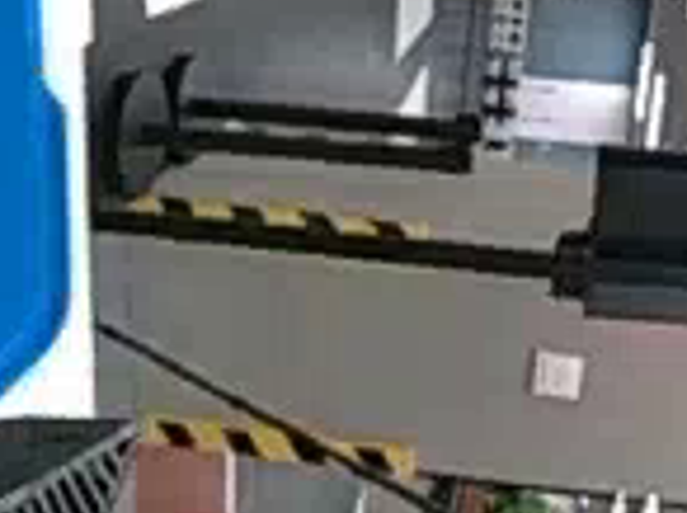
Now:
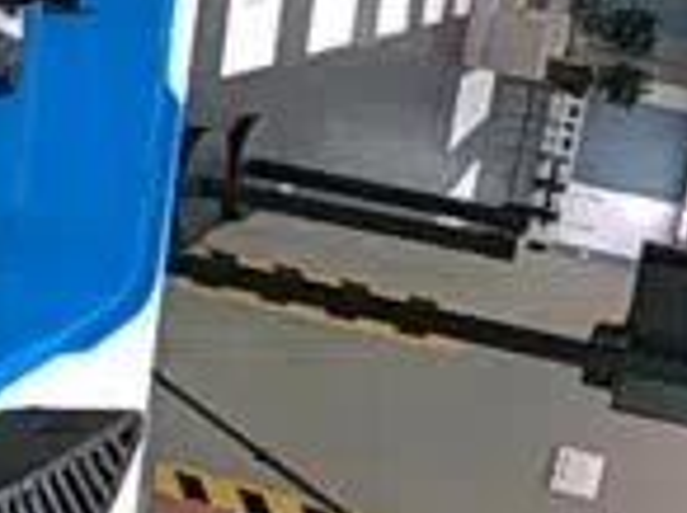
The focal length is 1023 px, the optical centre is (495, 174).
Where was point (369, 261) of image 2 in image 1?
[327, 189]
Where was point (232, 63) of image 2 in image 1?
[157, 2]
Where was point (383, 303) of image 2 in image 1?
[345, 237]
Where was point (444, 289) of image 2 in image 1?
[406, 211]
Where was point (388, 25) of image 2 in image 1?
out of view
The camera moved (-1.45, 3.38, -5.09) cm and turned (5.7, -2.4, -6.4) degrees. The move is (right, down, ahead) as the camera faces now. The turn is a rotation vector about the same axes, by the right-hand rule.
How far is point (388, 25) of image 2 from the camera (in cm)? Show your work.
In image 1: out of view, so can't triangulate
Depth ≈ 465.8 cm
